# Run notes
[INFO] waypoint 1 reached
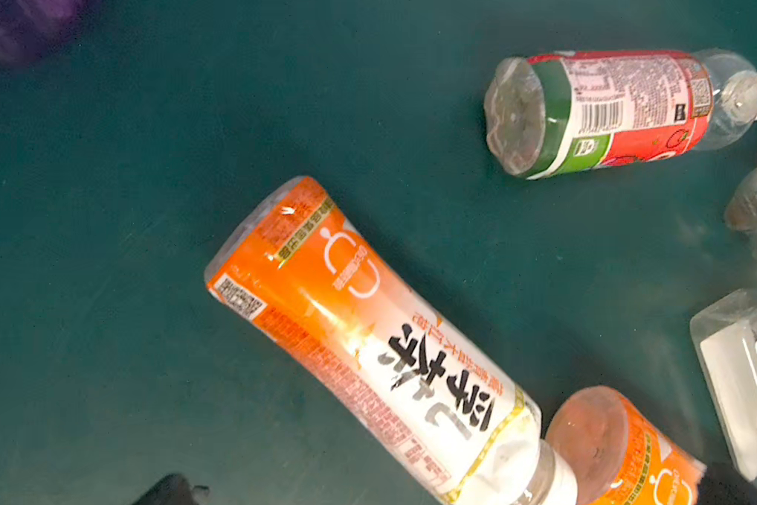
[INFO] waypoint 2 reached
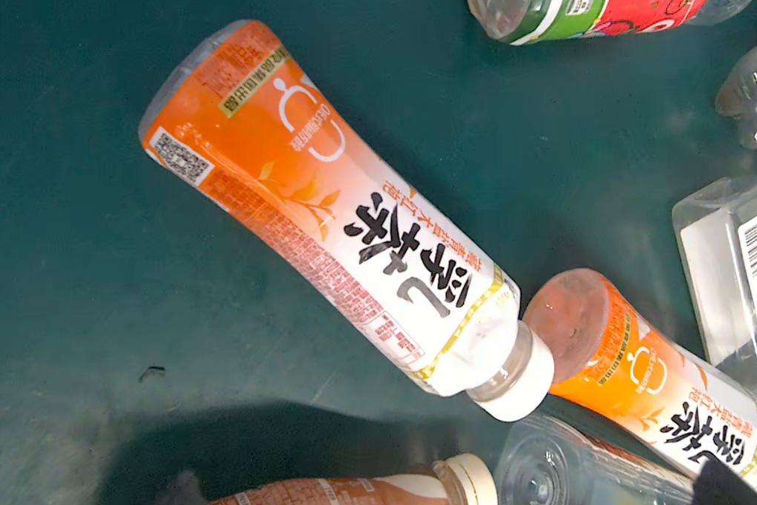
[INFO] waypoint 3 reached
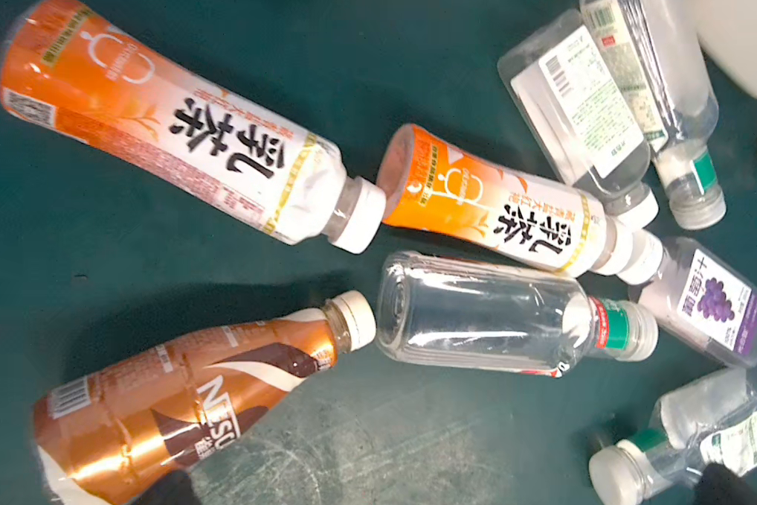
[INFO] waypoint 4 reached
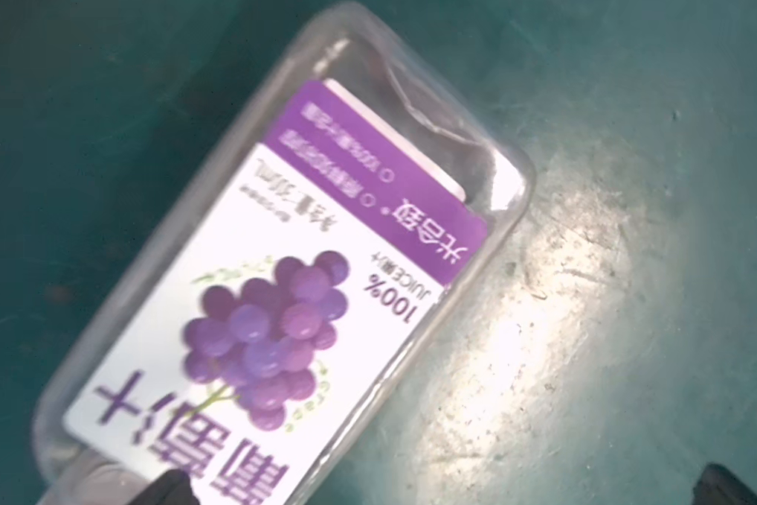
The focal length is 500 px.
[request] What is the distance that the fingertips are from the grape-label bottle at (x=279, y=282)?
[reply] 52 mm
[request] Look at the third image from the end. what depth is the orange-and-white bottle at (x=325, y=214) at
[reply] 174 mm
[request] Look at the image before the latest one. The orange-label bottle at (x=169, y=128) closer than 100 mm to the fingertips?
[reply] no
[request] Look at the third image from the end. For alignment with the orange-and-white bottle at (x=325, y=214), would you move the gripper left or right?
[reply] left
